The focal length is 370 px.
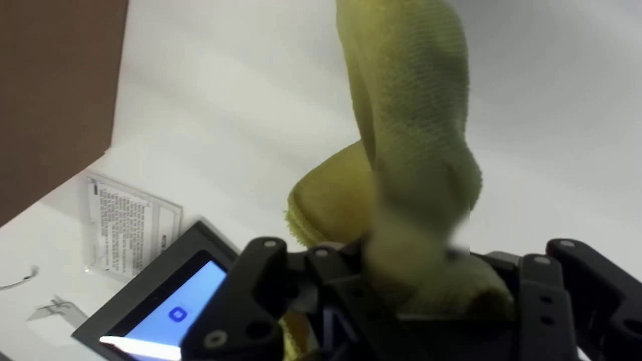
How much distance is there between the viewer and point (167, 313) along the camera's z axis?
0.525 metres

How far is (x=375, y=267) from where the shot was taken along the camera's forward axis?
0.117m

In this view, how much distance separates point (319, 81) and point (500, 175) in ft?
0.605

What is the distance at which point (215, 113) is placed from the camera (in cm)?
36.5

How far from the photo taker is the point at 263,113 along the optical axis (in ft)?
1.160

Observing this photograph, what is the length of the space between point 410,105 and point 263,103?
0.259 meters

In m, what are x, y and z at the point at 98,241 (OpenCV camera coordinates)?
(-0.312, 0.083, 0.513)

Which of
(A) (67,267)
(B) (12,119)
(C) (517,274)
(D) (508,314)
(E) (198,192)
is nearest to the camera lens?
(D) (508,314)

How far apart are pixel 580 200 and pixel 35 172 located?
1.579 feet

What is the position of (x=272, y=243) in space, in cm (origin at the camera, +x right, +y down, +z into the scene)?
(-1.8, 2.1, 12.8)

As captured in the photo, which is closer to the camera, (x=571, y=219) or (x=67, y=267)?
(x=571, y=219)

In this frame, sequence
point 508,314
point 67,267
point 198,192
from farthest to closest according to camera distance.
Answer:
point 67,267, point 198,192, point 508,314

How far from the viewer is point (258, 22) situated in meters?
0.309

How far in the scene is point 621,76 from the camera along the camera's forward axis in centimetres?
27.5

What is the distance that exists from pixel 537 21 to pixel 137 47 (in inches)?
13.32

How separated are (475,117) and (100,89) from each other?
0.344 metres

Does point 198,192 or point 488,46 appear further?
point 198,192

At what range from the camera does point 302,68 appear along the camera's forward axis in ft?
1.055

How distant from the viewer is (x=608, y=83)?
0.917ft

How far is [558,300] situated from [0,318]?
0.933 m

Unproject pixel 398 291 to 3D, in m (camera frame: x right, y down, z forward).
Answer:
(0.020, 0.029, 0.099)

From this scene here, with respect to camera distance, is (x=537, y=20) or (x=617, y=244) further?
(x=617, y=244)

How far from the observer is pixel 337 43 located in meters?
0.304
